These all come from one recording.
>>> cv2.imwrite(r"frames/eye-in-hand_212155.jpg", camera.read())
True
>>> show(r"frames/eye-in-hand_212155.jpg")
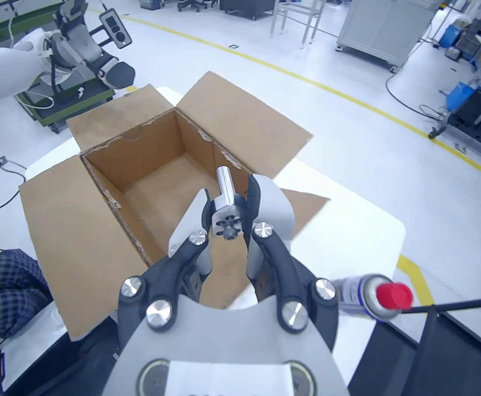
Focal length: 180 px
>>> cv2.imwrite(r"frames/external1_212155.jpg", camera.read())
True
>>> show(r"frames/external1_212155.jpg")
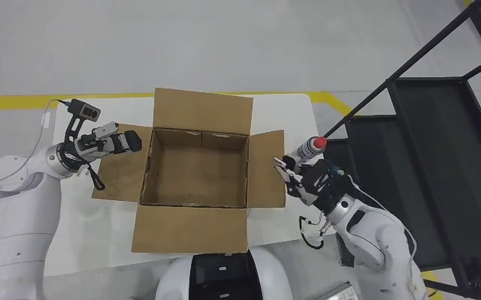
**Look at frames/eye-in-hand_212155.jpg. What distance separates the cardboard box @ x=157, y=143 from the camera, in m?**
0.45 m

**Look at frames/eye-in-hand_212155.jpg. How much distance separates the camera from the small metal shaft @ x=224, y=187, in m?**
0.12 m

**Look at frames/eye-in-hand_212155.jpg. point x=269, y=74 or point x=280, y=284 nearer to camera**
point x=280, y=284

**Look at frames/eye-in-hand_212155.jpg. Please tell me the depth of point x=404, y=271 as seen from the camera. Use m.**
0.97 m

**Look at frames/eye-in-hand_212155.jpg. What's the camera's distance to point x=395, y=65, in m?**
2.36 m

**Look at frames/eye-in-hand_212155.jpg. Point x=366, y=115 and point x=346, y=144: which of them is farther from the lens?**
point x=366, y=115

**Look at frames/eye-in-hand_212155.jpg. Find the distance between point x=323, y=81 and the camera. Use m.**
2.17 m

